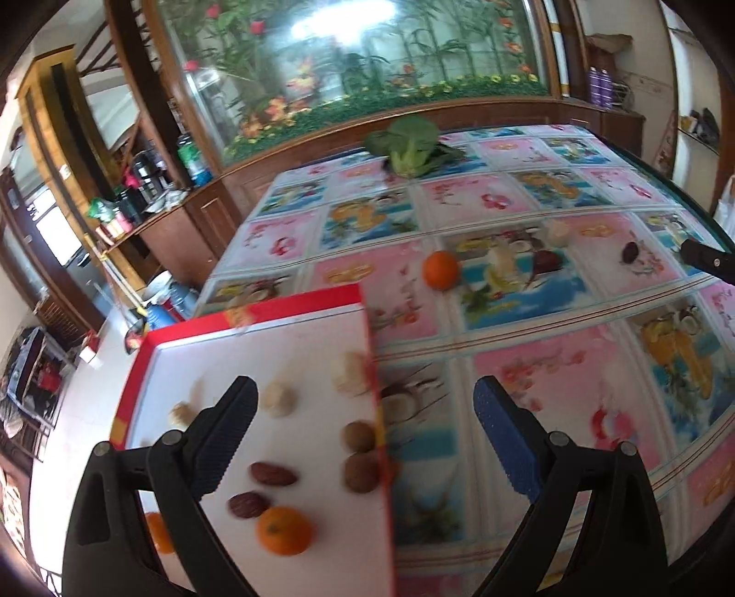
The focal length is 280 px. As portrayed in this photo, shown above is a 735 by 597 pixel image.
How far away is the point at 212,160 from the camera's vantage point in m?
1.135

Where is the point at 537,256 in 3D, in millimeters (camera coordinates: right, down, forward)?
(157, -42, 219)

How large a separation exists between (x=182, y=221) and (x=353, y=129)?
94.1cm

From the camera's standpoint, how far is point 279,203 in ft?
1.578

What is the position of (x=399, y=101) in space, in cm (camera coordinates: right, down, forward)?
(15.9, -90.2, 102.7)

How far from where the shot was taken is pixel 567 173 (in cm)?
32.7

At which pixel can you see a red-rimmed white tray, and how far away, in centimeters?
(257, 317), 24.6 centimeters

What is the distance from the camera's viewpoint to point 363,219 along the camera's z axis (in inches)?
14.26

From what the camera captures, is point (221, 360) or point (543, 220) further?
point (543, 220)

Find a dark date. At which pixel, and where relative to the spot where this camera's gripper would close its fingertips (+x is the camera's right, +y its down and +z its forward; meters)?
(548, 262), offset (0.165, -0.071, 0.081)

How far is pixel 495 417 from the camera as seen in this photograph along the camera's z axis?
0.083 meters

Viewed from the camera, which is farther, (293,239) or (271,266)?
(293,239)

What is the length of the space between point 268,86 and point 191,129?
0.422 meters

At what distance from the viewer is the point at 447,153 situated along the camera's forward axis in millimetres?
378

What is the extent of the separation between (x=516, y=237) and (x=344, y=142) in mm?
1103

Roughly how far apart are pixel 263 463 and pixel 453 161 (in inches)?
19.67

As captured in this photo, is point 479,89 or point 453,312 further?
point 479,89

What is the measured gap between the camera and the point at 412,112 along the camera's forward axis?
1011 mm

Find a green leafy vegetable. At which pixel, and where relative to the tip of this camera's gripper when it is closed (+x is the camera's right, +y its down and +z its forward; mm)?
[407, 143], offset (66, -277, 249)

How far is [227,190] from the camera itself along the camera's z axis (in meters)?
1.244
